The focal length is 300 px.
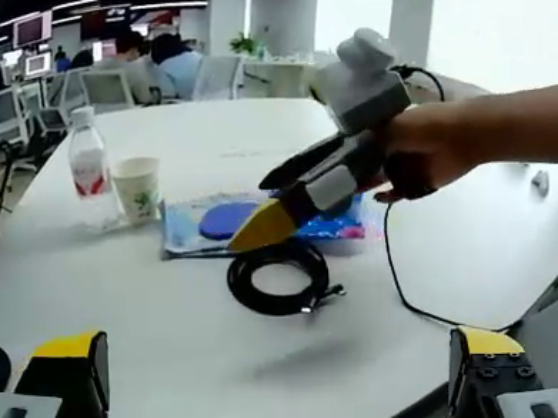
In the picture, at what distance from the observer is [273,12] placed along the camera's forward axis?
519.9 cm

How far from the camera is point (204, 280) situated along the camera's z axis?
1.089ft

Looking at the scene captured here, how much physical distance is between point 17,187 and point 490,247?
120.67 inches

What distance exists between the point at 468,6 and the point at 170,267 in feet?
10.289

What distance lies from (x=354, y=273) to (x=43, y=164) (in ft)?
9.878

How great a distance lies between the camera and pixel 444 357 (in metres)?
0.249

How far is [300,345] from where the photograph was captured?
266mm

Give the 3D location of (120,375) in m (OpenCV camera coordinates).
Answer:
(-0.140, 0.150, 0.214)

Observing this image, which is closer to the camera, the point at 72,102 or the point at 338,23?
the point at 72,102

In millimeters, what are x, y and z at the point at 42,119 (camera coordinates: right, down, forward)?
(-2224, -850, 2111)

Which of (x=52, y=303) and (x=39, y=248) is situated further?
(x=39, y=248)

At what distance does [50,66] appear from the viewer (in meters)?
2.286

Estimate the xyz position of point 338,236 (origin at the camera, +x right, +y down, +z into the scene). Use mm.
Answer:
(77, 35, 382)

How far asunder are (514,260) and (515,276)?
0.150ft

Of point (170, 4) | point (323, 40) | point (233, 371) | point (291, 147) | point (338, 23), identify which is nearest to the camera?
point (233, 371)

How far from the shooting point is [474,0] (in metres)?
1.828

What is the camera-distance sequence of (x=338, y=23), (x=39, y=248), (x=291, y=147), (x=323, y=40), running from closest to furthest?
(x=39, y=248) → (x=291, y=147) → (x=338, y=23) → (x=323, y=40)

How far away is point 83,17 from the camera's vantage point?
2.290 meters

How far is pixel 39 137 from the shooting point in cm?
219.8

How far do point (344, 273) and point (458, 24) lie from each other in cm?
300.3

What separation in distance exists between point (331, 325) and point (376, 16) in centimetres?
391.3

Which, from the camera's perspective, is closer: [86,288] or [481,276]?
[86,288]

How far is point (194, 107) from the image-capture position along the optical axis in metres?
1.043
